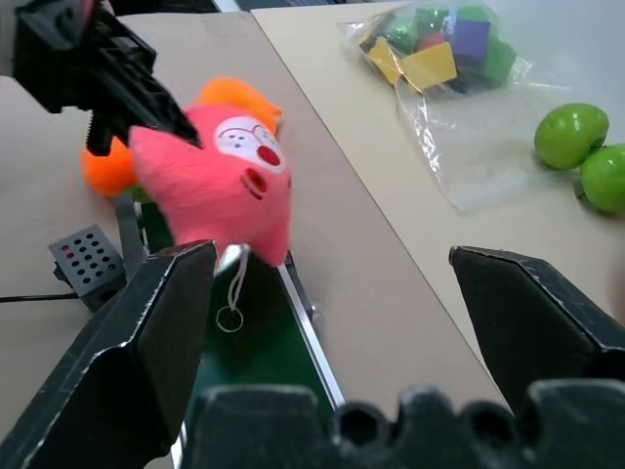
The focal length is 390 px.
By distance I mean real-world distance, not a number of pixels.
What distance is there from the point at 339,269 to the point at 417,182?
15.4cm

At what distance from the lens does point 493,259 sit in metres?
0.081

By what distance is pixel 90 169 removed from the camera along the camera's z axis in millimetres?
342

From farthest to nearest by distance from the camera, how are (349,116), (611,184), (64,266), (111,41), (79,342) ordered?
(349,116) → (611,184) → (64,266) → (111,41) → (79,342)

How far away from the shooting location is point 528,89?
0.553 metres

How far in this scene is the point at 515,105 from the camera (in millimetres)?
530

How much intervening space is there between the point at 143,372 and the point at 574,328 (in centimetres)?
6.7

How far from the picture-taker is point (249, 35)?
23.78 inches

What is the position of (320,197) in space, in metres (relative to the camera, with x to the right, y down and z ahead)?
(0.014, -0.036, 0.404)

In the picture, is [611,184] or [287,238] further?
[611,184]

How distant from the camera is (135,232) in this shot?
26.9 centimetres

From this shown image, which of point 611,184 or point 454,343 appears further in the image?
point 611,184

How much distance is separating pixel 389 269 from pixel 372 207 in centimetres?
7.6

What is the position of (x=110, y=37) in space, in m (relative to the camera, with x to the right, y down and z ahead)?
(-0.100, -0.099, 0.196)

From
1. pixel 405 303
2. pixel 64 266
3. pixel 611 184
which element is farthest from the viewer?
pixel 611 184

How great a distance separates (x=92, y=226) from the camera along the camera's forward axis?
1.016 feet

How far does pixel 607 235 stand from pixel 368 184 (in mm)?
258

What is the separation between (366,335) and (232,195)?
18.2cm

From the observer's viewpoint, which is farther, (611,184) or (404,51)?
(404,51)

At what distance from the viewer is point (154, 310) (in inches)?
2.44

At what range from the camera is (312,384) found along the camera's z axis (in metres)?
0.220

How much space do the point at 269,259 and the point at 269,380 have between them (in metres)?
0.068

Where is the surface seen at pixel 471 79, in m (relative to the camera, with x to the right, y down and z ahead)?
(0.228, -0.212, 0.535)
